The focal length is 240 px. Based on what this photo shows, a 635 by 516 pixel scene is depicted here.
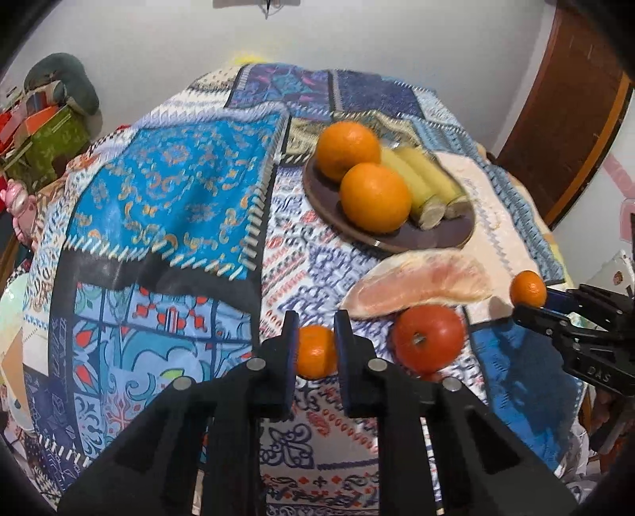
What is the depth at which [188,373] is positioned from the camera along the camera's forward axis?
0.126 meters

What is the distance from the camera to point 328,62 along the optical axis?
0.984 meters

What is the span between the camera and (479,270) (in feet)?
0.450

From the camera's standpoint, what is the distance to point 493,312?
0.181 m

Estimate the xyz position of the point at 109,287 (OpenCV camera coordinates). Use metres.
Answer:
(-0.177, 0.027, 0.149)

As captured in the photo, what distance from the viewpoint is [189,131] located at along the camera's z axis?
0.268 metres

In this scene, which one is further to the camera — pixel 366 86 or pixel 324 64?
pixel 324 64

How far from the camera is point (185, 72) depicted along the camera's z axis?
2.700 ft

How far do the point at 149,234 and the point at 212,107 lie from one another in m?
0.273

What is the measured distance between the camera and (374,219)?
0.191 m

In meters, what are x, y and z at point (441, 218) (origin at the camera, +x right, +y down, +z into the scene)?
(0.132, -0.040, 0.237)

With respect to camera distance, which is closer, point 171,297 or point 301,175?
point 171,297

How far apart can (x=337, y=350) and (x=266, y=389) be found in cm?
3.9

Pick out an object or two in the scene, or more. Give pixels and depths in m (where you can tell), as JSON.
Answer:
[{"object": "patchwork cloth", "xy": [175, 199], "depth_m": 0.190}, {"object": "pomelo segment", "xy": [425, 284], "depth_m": 0.153}, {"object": "red tomato", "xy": [429, 337], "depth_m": 0.129}, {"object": "wooden door", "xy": [568, 119]}, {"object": "small mandarin", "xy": [316, 351], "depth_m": 0.124}]

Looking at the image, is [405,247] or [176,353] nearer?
[176,353]

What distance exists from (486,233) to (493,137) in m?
2.173

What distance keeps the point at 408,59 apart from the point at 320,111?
1.186 meters

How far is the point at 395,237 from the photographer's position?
8.35 inches
